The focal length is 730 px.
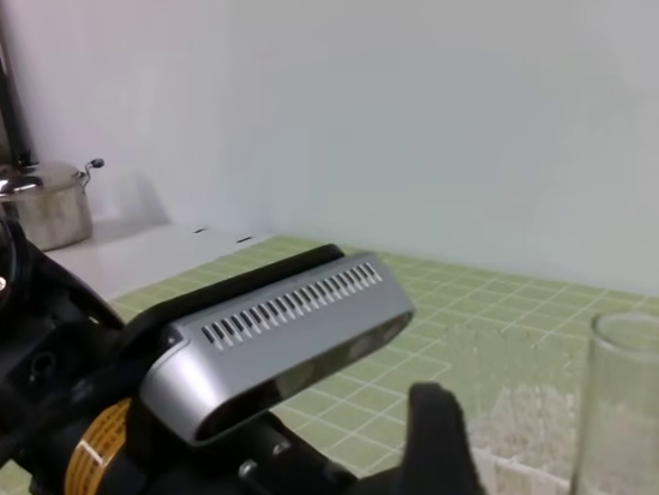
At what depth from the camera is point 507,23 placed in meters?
0.848

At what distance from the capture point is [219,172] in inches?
50.05

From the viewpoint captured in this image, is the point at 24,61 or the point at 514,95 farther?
the point at 24,61

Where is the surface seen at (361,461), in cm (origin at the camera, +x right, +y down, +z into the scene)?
(2.6, 17.2, 57.9)

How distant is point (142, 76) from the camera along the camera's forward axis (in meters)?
1.321

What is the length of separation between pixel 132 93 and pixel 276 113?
1.201 feet

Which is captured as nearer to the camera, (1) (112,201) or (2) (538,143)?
(2) (538,143)

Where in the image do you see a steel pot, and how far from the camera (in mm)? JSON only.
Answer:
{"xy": [35, 202], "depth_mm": 1254}

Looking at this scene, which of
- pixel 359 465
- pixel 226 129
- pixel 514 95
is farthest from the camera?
pixel 226 129

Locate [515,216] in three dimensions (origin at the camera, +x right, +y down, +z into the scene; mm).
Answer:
(233, -38, 927)

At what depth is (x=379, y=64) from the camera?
0.978 m

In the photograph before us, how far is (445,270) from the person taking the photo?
0.987 m

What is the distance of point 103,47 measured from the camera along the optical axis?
1.366 m

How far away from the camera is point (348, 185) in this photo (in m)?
1.088

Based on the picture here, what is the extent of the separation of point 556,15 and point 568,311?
323mm

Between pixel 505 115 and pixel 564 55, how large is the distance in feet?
0.321

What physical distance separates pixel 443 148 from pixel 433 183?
0.169 feet

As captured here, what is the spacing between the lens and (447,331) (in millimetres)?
753
